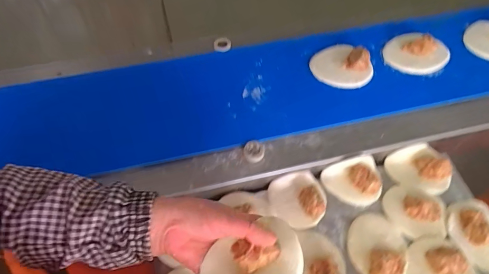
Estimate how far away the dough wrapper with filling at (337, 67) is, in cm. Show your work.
Edge pixels: (308, 66), (372, 66)
Real span: about 10.9 cm
Span in the image = 372 - 308 = 64 px
Focal length: about 340 px
Distance from the camera = focal length * real span / span in the image = 340 * 10.9 / 64 = 57.9 cm
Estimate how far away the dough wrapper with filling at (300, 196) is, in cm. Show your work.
Edge pixels: (267, 199), (326, 199)
Real span: about 8.6 cm
Span in the image = 326 - 267 = 59 px
Distance from the camera = focal length * real span / span in the image = 340 * 8.6 / 59 = 49.6 cm
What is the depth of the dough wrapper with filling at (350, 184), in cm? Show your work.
Edge pixels: (320, 180), (382, 180)
Real span: about 9.4 cm
Span in the image = 382 - 320 = 62 px
Distance from the camera = focal length * real span / span in the image = 340 * 9.4 / 62 = 51.5 cm
